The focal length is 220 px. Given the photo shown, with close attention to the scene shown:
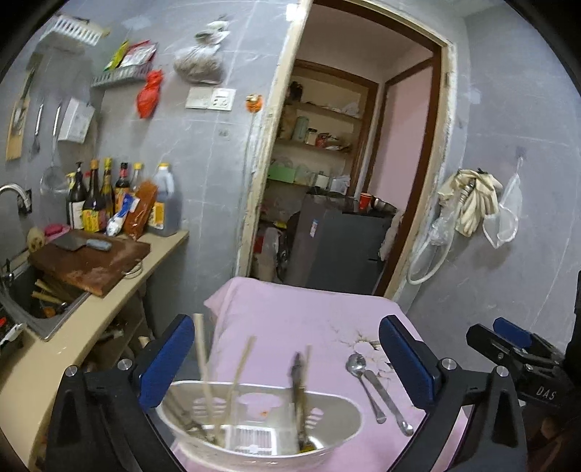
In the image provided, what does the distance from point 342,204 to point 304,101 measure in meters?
1.15

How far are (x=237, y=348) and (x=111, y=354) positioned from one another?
23.84 inches

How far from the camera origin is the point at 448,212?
68.0 cm

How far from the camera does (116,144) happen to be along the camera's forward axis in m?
0.62

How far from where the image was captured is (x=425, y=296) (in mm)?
891

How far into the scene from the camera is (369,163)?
178.6cm

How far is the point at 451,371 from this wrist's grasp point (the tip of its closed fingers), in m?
0.10

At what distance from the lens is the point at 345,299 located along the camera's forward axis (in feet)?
1.94

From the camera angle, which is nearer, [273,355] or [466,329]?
[273,355]

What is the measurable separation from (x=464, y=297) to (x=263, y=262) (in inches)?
57.57

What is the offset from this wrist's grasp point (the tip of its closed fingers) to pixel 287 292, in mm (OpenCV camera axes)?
(1, 63, 430)

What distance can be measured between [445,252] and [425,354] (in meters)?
0.91

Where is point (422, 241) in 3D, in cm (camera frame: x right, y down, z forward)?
(60.4, -5.3, 86.3)

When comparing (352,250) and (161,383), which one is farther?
(352,250)

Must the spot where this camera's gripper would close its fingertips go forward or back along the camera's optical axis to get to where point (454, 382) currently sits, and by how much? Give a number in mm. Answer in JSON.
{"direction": "back", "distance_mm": 79}

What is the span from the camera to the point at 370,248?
4.241 feet

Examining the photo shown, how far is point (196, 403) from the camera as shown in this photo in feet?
0.56

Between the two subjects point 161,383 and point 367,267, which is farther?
point 367,267

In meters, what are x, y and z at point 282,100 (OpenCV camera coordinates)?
(-0.015, -0.555, 0.672)

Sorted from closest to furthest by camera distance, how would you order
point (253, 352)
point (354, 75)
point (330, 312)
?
point (253, 352), point (330, 312), point (354, 75)

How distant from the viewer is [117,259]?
456 millimetres

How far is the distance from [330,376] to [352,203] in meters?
1.29

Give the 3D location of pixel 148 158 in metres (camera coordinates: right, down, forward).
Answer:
(-0.521, -0.358, 0.671)

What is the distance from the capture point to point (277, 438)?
215 millimetres

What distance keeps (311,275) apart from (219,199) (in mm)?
742

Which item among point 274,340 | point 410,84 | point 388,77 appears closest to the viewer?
point 274,340

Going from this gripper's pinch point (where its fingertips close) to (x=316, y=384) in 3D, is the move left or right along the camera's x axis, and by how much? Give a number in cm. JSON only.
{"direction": "right", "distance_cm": 5.0}
